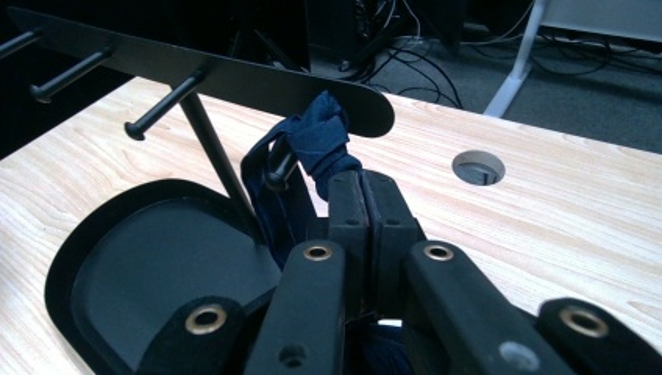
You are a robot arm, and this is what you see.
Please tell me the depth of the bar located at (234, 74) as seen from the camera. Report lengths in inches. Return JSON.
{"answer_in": 5.6}
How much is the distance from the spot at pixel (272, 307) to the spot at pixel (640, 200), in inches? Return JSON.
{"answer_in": 14.1}
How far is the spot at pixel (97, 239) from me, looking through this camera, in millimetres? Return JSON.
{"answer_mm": 328}
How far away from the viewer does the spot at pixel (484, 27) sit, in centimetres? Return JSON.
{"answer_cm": 170.4}
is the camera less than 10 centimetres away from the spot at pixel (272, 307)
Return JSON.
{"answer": true}
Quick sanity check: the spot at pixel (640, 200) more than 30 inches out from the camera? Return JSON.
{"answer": false}
